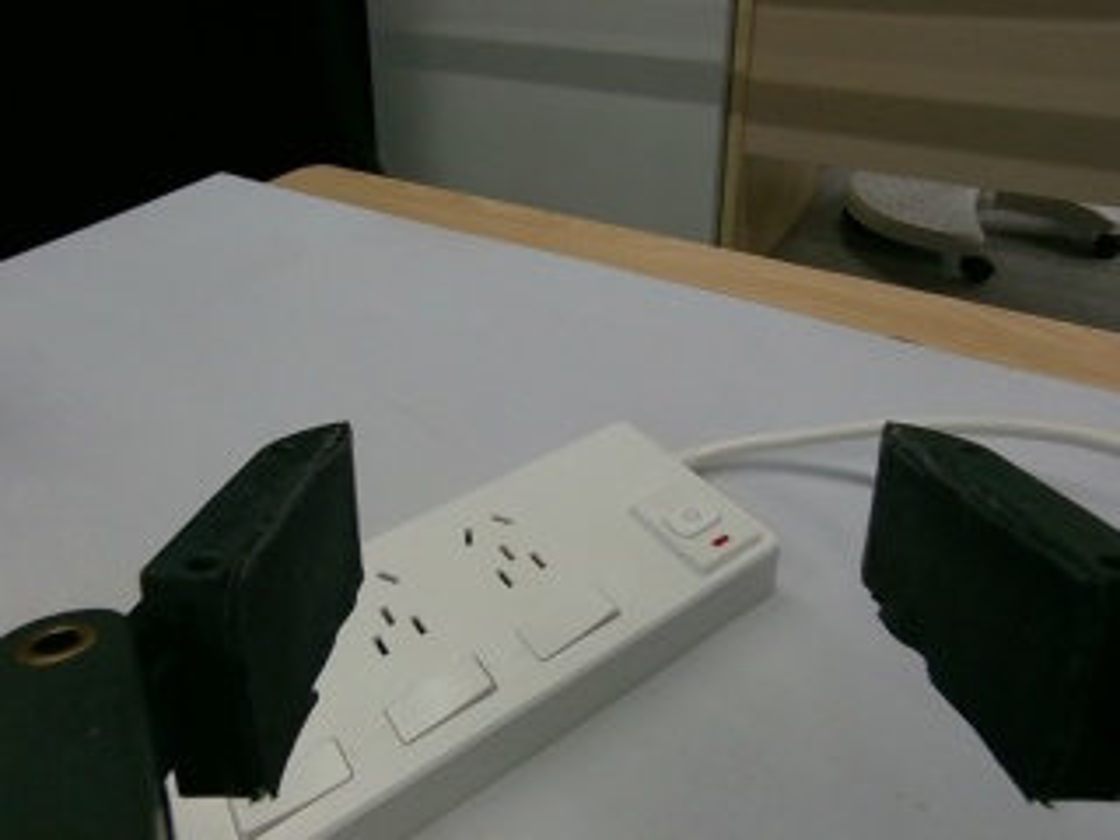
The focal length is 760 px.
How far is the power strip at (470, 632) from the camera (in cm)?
25.1
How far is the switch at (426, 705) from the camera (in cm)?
20.2
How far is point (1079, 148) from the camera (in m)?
1.172
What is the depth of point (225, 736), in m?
0.069
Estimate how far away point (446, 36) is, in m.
1.546
